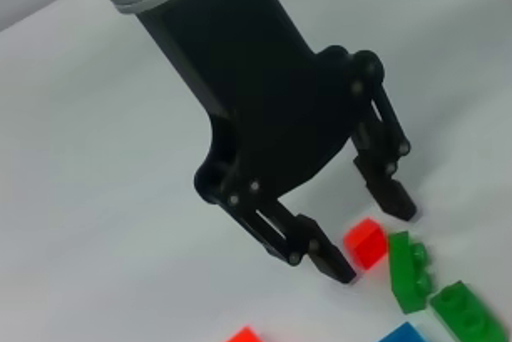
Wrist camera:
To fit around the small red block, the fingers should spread 1.9 cm.
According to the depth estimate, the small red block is 43.2 cm from the camera.
